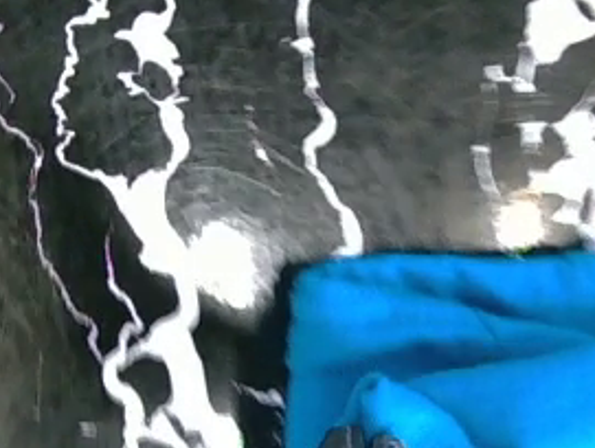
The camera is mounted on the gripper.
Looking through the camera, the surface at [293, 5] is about 172 millimetres away.
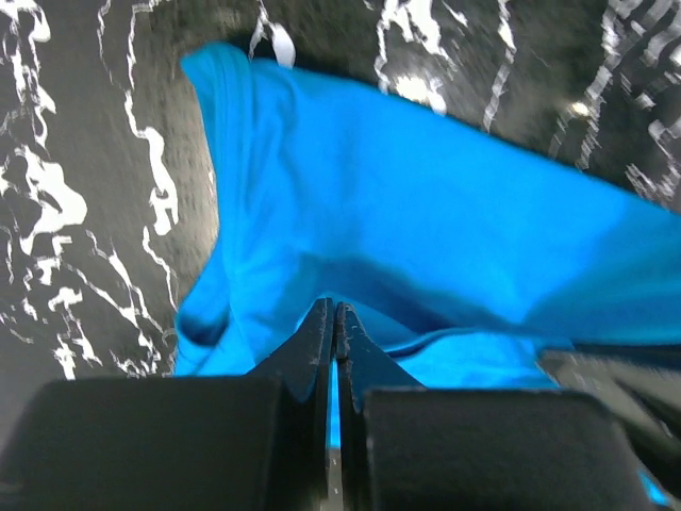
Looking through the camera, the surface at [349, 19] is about 166 millimetres away.
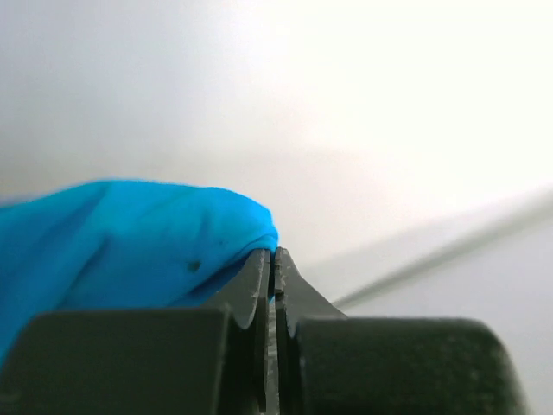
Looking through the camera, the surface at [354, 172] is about 509 millimetres away.
